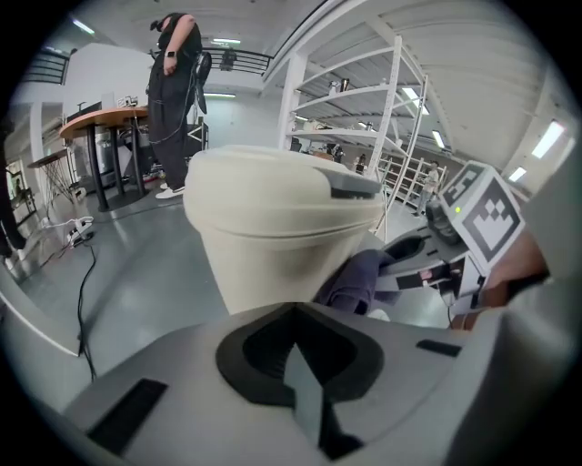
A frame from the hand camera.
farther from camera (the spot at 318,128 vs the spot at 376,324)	spot at 318,128
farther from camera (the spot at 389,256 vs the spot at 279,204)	spot at 389,256
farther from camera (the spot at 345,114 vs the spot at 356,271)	spot at 345,114
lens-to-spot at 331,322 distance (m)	0.074
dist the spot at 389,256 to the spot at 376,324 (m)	0.120
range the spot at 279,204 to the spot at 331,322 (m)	0.077
